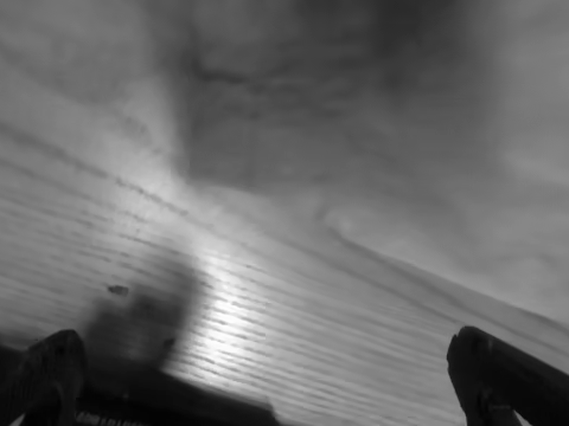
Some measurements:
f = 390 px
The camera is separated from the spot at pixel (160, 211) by 197 millimetres.
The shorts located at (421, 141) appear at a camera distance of 185 millimetres.
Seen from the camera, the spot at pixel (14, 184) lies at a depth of 183 millimetres.
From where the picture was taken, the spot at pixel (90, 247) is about 198 millimetres away.
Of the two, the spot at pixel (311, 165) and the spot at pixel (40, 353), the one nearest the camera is the spot at pixel (40, 353).
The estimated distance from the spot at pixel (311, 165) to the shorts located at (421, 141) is 53 millimetres.
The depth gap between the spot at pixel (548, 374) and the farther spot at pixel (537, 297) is 139 millimetres.
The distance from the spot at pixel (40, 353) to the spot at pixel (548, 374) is 97 millimetres.
